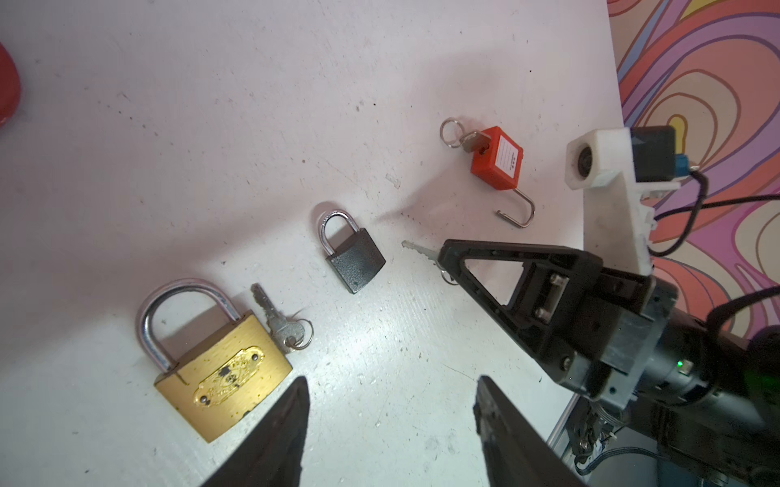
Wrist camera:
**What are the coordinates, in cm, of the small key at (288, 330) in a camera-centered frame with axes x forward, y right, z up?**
(16.4, -6.2, -5.1)

